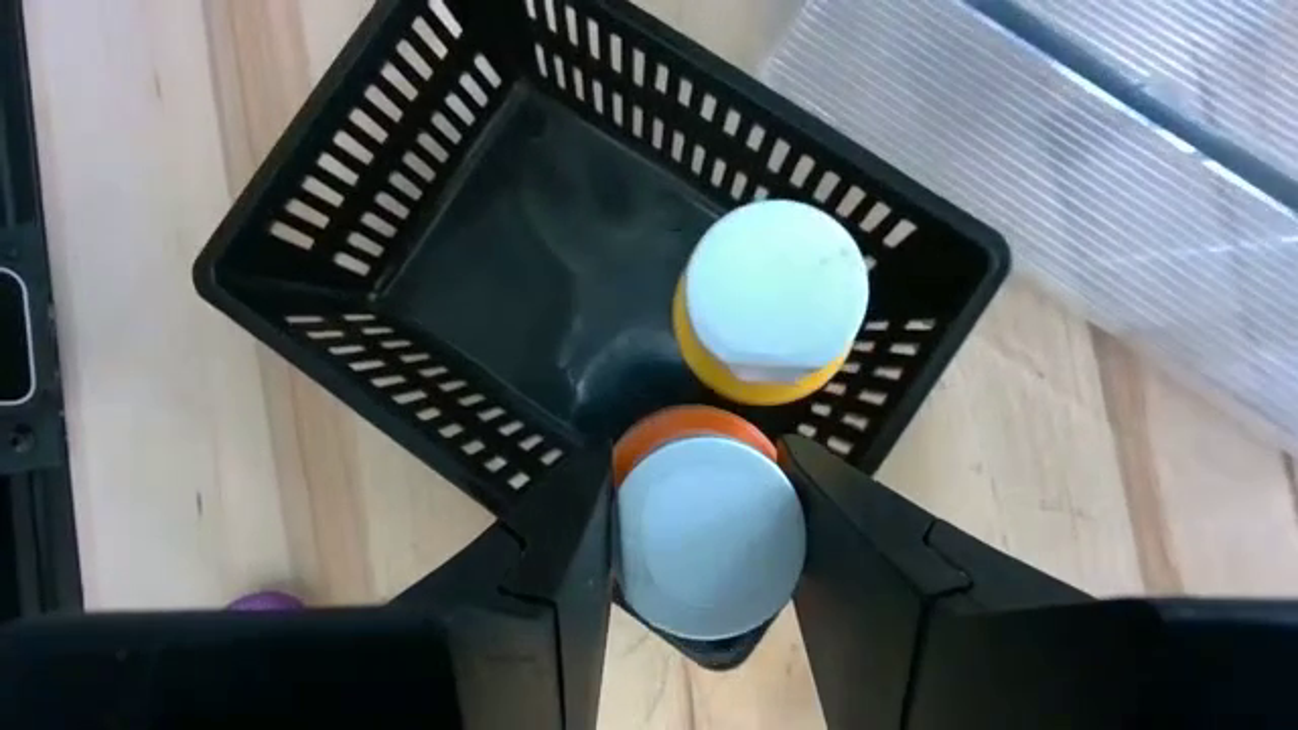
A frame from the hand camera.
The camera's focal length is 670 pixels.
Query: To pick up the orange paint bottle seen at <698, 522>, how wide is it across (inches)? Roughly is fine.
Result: Around 1 in, I'd say.
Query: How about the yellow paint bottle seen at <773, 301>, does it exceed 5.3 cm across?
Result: No.
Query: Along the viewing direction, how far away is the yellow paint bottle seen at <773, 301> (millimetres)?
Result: Depth: 94 mm.
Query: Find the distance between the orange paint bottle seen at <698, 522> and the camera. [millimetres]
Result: About 86 mm.
